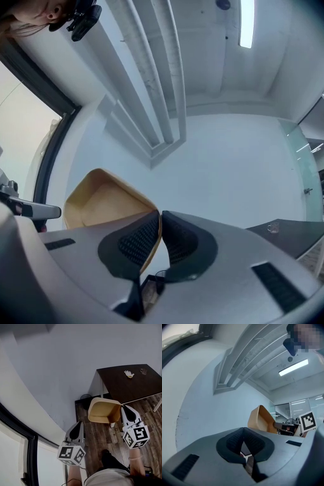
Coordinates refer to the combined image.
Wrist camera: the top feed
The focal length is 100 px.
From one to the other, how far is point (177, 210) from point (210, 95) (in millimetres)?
2744

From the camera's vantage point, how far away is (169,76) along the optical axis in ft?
5.818

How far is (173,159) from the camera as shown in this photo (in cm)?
149.4

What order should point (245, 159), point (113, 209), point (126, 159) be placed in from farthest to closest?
point (245, 159), point (126, 159), point (113, 209)

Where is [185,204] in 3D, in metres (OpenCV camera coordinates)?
(0.314, 0.567, 1.212)

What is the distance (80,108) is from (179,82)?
876mm

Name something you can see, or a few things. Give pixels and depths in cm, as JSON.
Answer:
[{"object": "container", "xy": [103, 203], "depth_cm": 14.3}]

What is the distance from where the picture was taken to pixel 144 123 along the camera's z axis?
3.836ft

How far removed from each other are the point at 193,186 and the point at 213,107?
6.118ft

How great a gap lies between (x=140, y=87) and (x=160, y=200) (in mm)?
1375

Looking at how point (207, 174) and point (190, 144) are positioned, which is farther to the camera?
point (190, 144)

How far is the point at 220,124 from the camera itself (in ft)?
5.038

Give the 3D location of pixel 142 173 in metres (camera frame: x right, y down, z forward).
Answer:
(-0.258, 0.157, 1.256)

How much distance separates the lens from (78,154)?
1.181 ft

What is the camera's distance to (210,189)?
120.1 cm

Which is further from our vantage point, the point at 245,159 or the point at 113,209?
the point at 245,159

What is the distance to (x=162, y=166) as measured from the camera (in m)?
1.498

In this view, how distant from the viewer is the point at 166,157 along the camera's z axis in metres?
1.534
